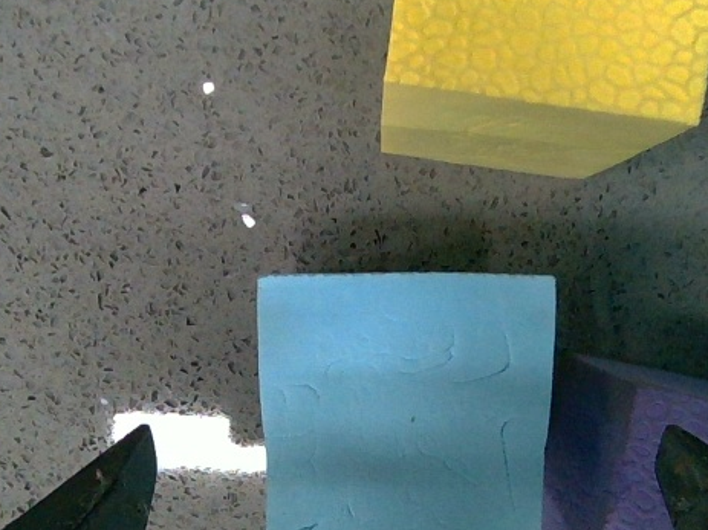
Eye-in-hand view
Input: Which is the more faraway one, the surface at (x=638, y=124) or the surface at (x=196, y=347)?
Output: surface at (x=196, y=347)
Input: Distance, the surface at (x=187, y=52) to the surface at (x=86, y=445), in m? A rough figure will do.
Output: 0.12
Input: Could you work out the distance between the surface at (x=638, y=124) and the surface at (x=214, y=243), in m? A rough figure will do.
Output: 0.11
Input: distance camera the surface at (x=650, y=237)
Give it in m. A rough figure will do.
Output: 0.17
